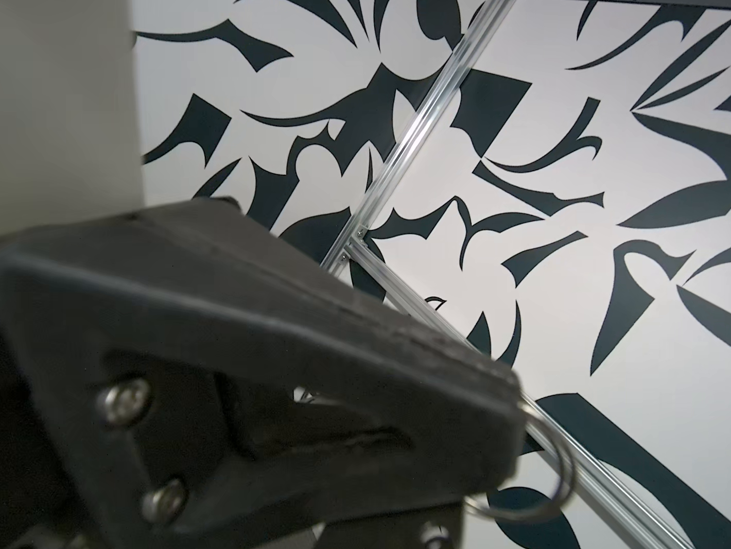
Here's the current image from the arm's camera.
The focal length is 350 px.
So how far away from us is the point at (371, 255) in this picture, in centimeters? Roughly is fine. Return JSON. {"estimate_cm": 70}
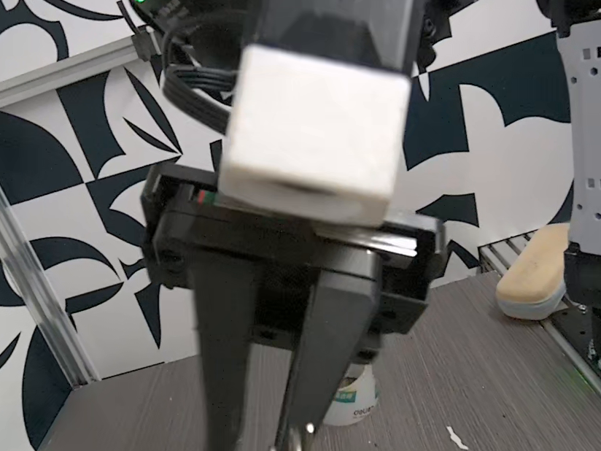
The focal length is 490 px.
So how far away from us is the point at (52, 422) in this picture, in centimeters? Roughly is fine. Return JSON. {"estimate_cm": 78}
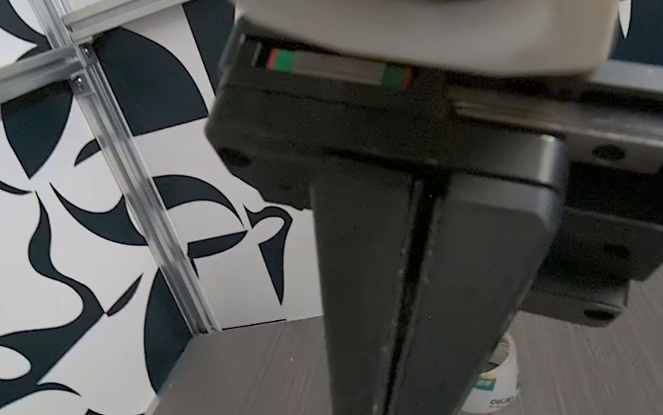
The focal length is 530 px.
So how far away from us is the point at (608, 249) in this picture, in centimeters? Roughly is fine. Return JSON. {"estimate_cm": 12}
